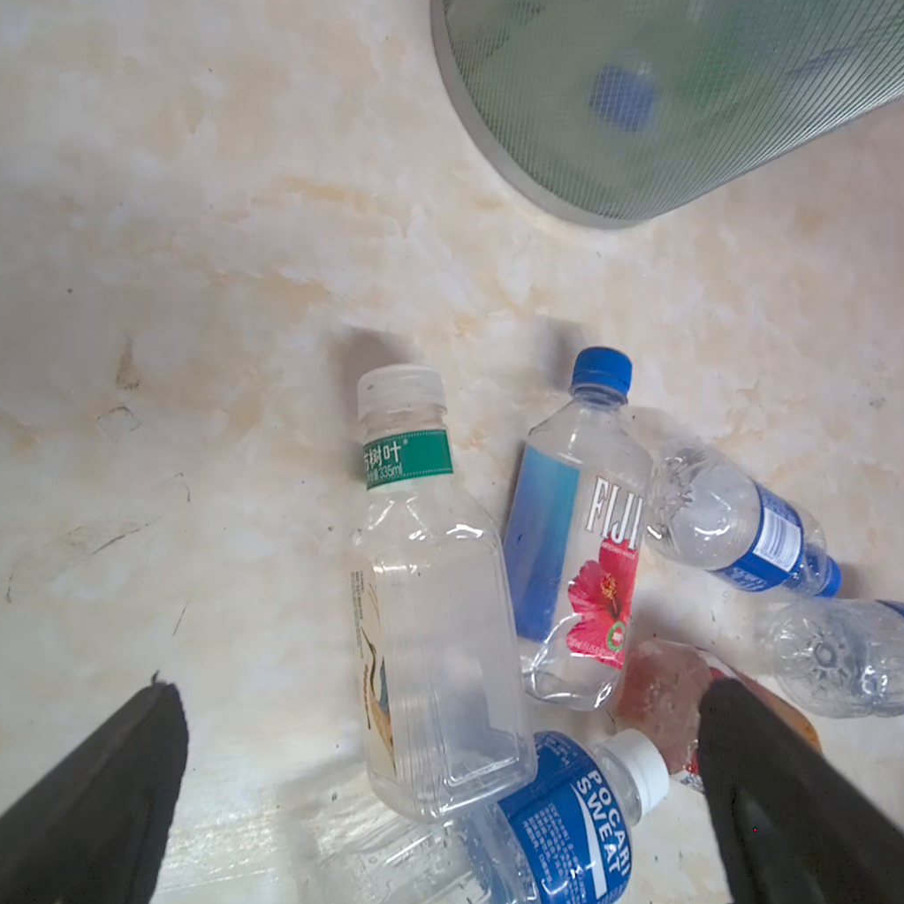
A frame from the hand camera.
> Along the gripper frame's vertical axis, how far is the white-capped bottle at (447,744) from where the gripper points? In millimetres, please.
down by 125
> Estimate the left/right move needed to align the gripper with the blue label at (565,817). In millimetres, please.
right by 52
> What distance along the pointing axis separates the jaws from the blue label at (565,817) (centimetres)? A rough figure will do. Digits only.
7
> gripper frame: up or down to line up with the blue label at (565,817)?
down
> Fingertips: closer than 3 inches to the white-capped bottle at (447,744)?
no
